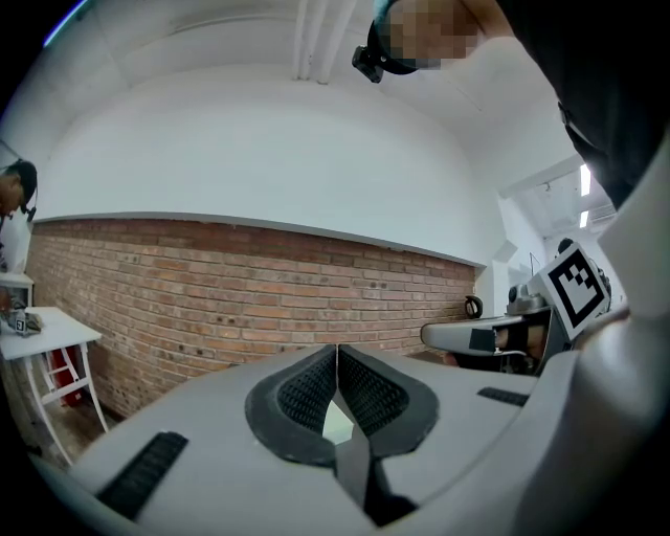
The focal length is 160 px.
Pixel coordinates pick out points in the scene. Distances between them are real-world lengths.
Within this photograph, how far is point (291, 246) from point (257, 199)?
27.7 centimetres

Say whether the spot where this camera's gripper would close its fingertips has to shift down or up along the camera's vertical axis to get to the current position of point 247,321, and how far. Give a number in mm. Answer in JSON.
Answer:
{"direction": "down", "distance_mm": 204}

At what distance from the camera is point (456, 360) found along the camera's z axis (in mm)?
127

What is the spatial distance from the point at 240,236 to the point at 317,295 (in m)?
0.492

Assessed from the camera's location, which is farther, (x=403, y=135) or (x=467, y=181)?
(x=467, y=181)

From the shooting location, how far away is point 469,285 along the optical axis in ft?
3.954

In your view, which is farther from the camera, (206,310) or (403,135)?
(403,135)

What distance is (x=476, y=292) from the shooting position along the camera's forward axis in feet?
3.953

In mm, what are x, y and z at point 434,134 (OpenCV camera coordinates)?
(978, -1355, 1176)

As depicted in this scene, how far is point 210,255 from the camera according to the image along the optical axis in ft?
2.117

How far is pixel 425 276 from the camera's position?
3.376ft

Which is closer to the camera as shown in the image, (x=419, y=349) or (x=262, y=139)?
(x=262, y=139)

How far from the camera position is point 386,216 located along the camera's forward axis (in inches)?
31.62

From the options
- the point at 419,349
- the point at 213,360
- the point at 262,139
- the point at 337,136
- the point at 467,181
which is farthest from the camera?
the point at 467,181

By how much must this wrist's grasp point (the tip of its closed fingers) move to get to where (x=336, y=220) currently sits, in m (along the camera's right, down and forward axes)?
(-0.018, -0.272, 0.605)

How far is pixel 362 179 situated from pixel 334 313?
2.397ft

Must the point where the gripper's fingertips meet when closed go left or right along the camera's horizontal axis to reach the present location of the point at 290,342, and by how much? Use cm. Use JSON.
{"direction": "left", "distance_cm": 24.3}

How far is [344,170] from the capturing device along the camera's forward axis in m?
0.759

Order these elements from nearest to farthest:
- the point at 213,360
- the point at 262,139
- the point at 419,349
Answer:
the point at 213,360
the point at 262,139
the point at 419,349

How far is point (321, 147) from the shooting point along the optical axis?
0.737 metres

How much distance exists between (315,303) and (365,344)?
0.374m

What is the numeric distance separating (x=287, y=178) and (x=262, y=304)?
0.604m

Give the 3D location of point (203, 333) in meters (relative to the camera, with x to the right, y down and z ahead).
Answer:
(-0.641, 0.315, 0.583)

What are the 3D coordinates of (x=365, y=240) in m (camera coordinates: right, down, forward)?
(0.140, -0.141, 0.804)

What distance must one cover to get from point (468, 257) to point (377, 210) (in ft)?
2.792

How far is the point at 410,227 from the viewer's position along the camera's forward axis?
2.779ft

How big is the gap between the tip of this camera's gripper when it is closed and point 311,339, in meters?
0.718
